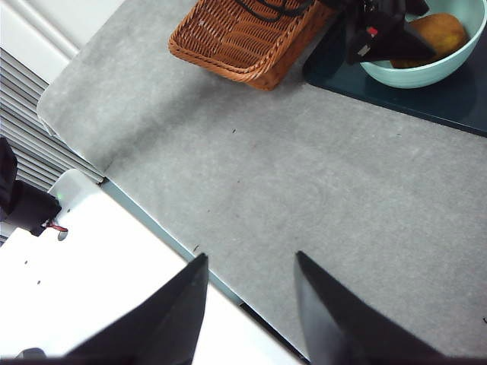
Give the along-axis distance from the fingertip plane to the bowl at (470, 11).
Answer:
about 25.6 cm
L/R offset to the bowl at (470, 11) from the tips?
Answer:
right: 21.0 cm
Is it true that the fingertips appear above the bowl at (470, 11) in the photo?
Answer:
no
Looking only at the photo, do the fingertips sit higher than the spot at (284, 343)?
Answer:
yes
